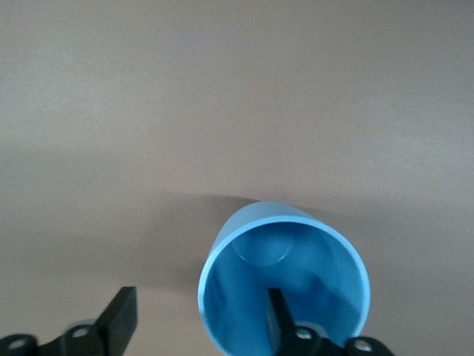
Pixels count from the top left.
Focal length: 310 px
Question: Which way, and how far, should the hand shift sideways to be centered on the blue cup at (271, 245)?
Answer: right by 50mm

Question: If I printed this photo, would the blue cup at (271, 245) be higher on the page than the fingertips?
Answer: yes

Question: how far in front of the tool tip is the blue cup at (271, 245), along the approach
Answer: 81mm

